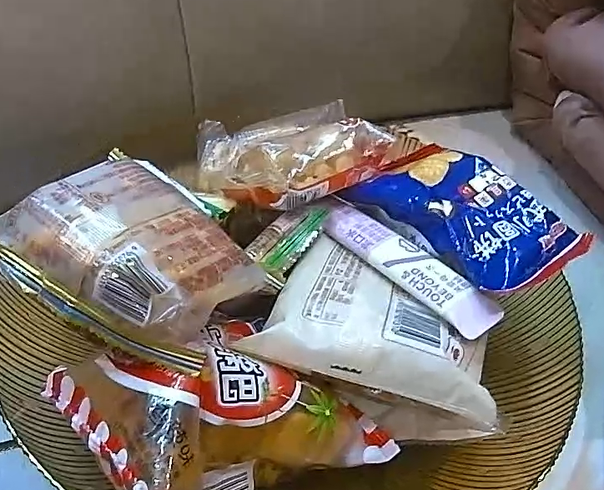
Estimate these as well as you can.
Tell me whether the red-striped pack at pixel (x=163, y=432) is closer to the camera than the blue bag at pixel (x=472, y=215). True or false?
True
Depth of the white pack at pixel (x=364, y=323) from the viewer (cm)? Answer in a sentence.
Relative to the camera, the white pack at pixel (x=364, y=323) sits at a depth of 19.0 centimetres.
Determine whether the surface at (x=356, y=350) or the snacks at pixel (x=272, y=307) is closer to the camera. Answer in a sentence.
Measured from the camera, the closer of the surface at (x=356, y=350) and the snacks at pixel (x=272, y=307) is the surface at (x=356, y=350).
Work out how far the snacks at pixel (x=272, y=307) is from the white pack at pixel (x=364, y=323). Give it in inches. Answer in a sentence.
From the snacks at pixel (x=272, y=307) to the white pack at pixel (x=364, y=323) it is 1.6 inches.
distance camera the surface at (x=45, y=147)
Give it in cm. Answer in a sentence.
The camera sees the surface at (x=45, y=147) at a depth of 31.0 centimetres.
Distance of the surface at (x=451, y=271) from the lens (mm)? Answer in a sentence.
In this image, the depth of the surface at (x=451, y=271) is roughly 217 millimetres.
